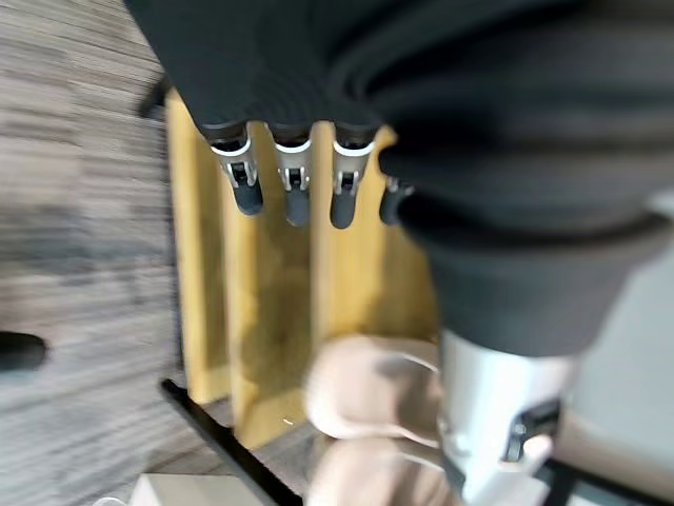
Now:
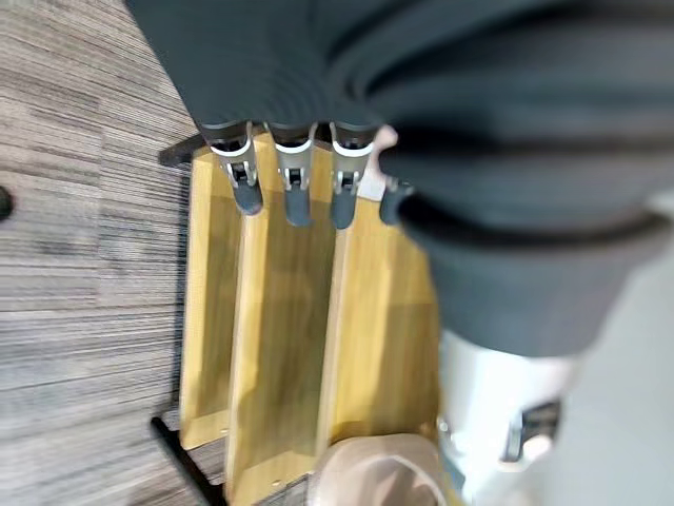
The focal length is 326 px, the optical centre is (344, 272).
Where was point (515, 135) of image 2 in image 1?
on the gripper
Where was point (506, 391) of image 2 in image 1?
on the gripper
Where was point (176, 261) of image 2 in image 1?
[163, 219]
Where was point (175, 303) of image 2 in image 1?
[169, 263]
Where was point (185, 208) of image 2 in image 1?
[166, 163]
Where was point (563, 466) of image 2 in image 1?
hidden
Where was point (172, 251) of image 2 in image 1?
[158, 208]
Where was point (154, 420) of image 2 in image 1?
[163, 382]
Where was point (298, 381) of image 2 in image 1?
[299, 318]
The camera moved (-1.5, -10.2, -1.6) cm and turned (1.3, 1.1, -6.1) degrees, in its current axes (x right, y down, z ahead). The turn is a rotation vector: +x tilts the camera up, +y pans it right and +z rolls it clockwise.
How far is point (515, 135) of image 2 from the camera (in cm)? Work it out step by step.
Match in image 1: it moves with the camera, so can't triangulate
Estimated depth ≈ 4.7 cm
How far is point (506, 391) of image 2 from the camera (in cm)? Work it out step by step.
Match in image 1: it moves with the camera, so can't triangulate
Estimated depth ≈ 6.8 cm
